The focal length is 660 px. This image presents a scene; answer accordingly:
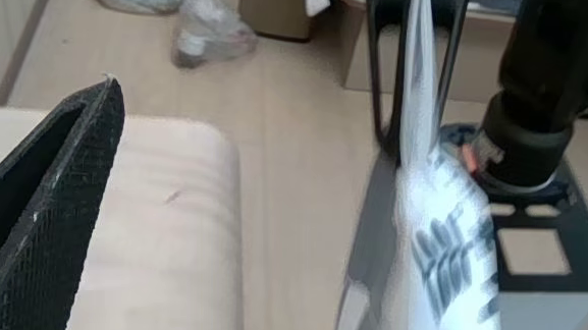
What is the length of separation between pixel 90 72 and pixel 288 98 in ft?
1.602

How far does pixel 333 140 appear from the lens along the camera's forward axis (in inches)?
63.40

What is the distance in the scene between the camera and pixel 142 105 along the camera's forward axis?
1.554 meters

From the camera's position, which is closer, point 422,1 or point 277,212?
point 422,1

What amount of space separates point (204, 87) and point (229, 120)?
5.25 inches

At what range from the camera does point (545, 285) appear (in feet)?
1.922

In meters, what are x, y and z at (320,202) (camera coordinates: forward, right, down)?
(1.466, 0.062, 0.079)

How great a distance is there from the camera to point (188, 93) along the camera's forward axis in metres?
1.621

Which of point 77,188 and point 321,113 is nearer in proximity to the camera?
point 77,188

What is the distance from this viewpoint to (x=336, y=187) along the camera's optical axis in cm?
150.2

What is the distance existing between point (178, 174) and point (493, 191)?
0.342 metres

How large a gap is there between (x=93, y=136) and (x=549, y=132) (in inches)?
21.89

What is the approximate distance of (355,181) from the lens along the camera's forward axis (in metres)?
1.522

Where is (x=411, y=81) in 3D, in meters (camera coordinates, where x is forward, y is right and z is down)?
(0.196, 0.035, -0.025)

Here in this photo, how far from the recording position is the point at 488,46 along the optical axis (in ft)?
5.139

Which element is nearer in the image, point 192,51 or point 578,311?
point 578,311

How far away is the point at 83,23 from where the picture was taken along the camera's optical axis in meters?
1.730

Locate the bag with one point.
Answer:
[424, 304]
